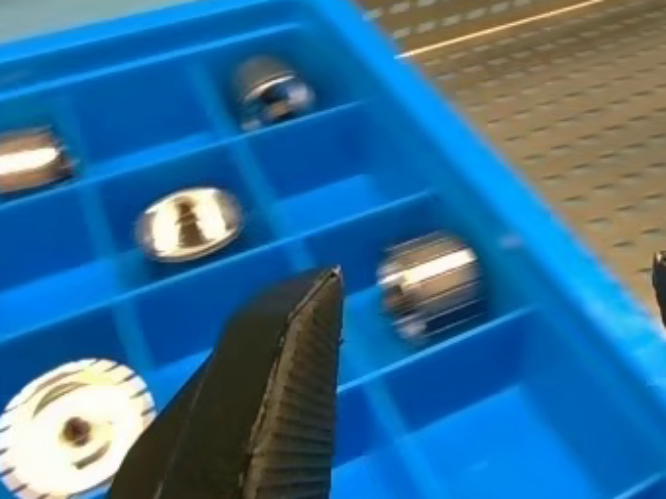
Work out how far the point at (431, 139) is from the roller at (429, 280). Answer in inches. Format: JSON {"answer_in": 1.9}
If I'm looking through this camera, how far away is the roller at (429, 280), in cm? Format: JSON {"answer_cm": 23.5}
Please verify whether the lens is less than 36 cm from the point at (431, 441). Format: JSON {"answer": true}
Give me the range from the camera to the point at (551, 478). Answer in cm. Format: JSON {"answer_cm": 22.1}
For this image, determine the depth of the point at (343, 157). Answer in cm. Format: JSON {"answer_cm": 30.5}
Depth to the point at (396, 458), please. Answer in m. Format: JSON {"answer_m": 0.208}
